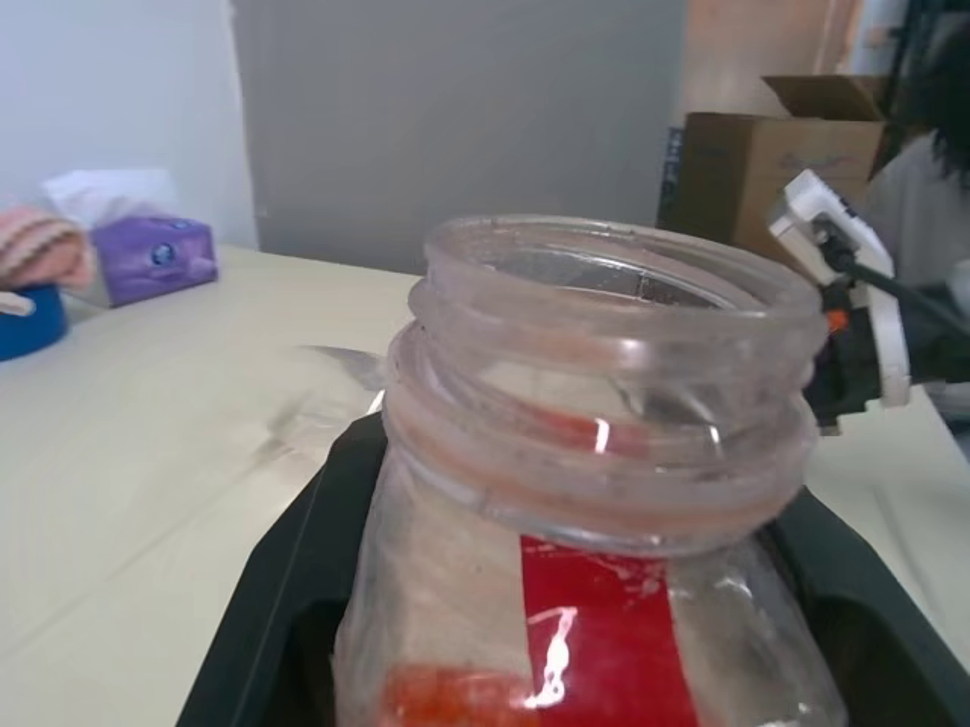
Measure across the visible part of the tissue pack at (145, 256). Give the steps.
Physical size ≈ 7.8 cm
Endpoints: (140, 217), (152, 297)
Size in pixels = √((152 - 140)² + (297 - 217)²) = 81 px
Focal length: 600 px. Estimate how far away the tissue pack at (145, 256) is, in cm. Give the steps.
Distance from the camera = focal length × physical size / size in pixels = 600 × 7.8 / 81 = 57.8 cm
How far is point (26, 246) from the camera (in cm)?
43.7
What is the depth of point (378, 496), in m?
0.068
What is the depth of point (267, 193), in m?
0.788
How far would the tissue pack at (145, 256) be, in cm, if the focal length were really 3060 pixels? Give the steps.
Distance from the camera = focal length × physical size / size in pixels = 3060 × 7.8 / 81 = 294.7 cm
